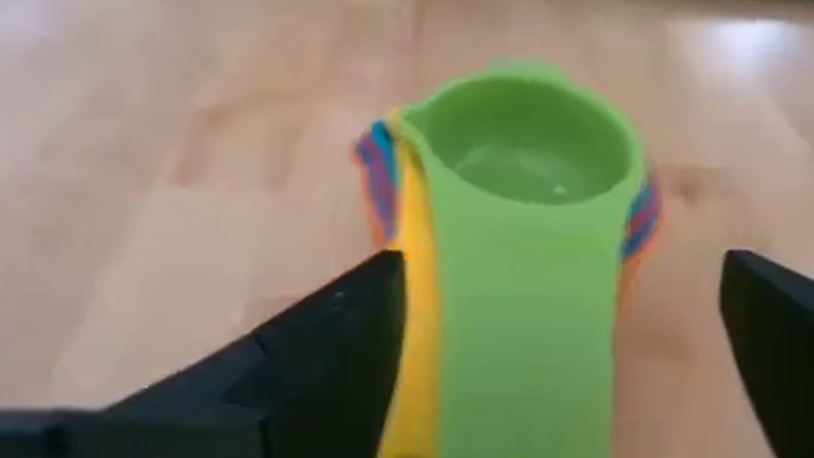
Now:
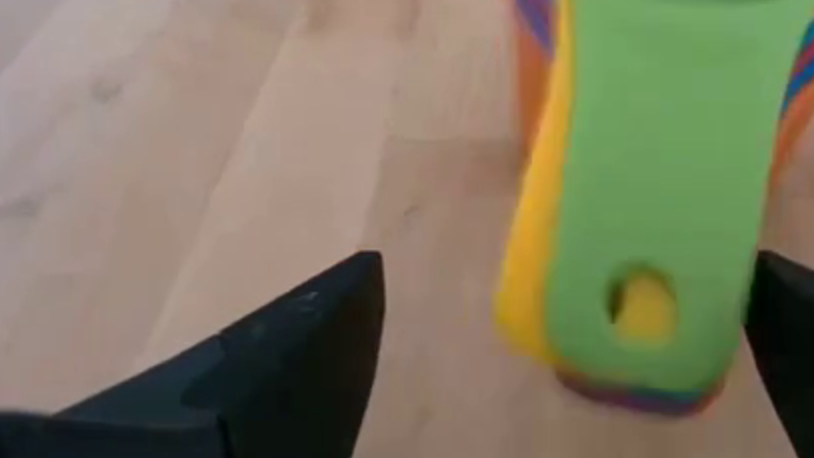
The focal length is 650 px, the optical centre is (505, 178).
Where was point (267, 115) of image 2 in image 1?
[127, 269]
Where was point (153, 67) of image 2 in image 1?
[7, 213]
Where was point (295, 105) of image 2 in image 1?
[157, 258]
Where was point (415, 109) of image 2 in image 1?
[279, 264]
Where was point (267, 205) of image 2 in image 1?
[117, 368]
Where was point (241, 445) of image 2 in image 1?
on the gripper
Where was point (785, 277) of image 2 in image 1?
on the gripper
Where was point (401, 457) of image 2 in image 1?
out of view
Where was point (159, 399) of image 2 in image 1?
on the gripper
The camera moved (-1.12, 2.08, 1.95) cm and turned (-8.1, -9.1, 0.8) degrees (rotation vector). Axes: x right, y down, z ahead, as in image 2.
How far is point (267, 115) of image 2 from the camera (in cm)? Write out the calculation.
Same point in image 1: (127, 269)
Lens distortion: small
With the camera's turn undone = (127, 269) rotated by (8.1, 9.1, -0.8) degrees = (258, 177)
Parallax in y = 177 − 115 = 62 px
Pixels from centre = 177 − 178 = -1 px
Depth = (focal length × move down − pixels from centre × move ahead) / parallax = (650 × 2.08 − (-1) × 1.95) / 62 = (1352 − (-1.95)) / 62 = 1353.95 / 62 = 21.8 cm
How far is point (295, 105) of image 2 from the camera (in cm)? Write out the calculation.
Same point in image 1: (157, 258)
Lens distortion: small
With the camera's turn undone = (157, 258) rotated by (8.1, 9.1, -0.8) degrees = (283, 167)
Parallax in y = 167 − 105 = 62 px
Pixels from centre = 167 − 178 = -11 px
Depth = (focal length × move down − pixels from centre × move ahead) / parallax = (650 × 2.08 − (-11) × 1.95) / 62 = (1352 − (-21.45)) / 62 = 1373.45 / 62 = 22.2 cm
